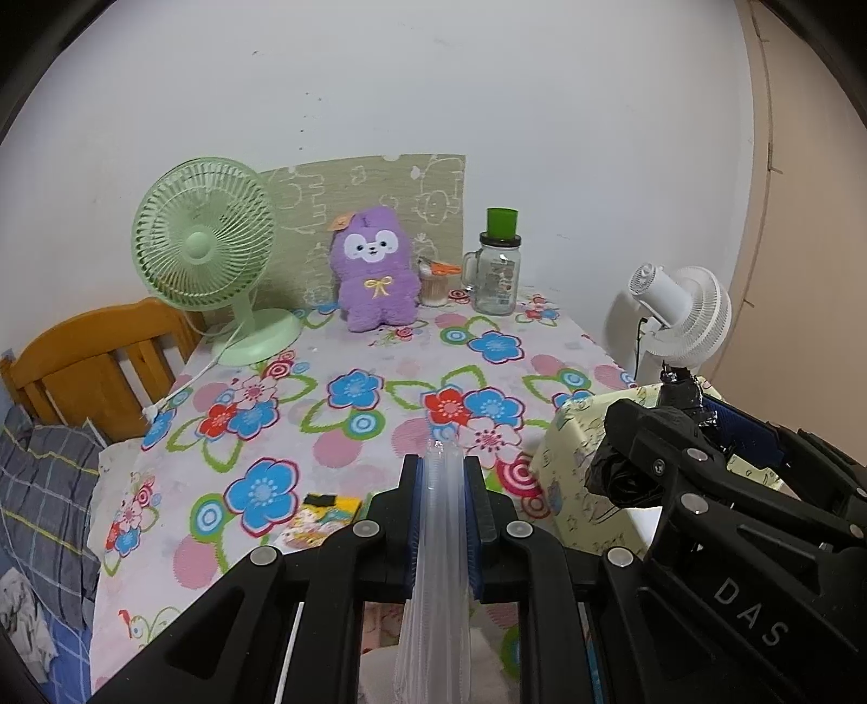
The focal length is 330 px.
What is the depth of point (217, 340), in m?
0.495
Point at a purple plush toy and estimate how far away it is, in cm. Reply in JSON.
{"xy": [375, 271], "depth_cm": 50.5}
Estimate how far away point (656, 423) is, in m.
0.094
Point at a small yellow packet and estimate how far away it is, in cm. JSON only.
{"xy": [319, 517], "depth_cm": 24.1}
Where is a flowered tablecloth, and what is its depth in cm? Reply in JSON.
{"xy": [357, 433], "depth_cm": 35.8}
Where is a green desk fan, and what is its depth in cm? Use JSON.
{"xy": [203, 243], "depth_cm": 30.9}
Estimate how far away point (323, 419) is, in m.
0.373
